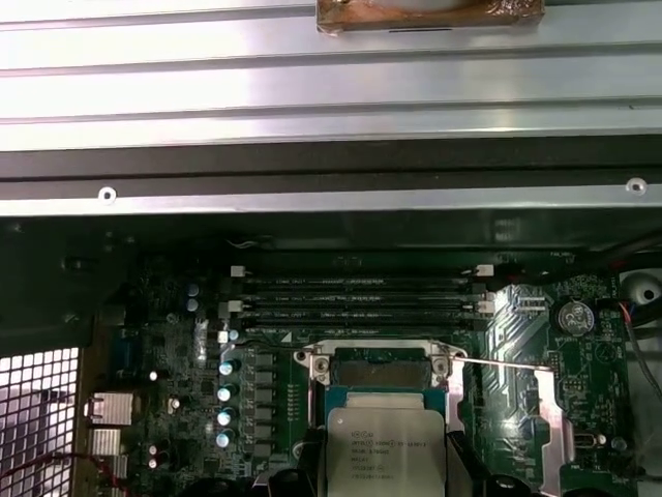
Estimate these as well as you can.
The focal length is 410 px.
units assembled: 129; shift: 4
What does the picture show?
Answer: A close view from above of a green circuit board inside a metal case, with a processor held at its socket, memory slots and a coin battery.
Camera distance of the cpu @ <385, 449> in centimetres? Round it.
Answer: 13 centimetres
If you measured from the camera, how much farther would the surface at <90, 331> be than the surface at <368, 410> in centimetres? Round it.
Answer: 9 centimetres
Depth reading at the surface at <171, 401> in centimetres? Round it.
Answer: 24 centimetres
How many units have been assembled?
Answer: 129 units
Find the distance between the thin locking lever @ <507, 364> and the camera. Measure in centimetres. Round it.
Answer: 24 centimetres
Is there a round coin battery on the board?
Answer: Yes, there is a round silver coin battery on the board.
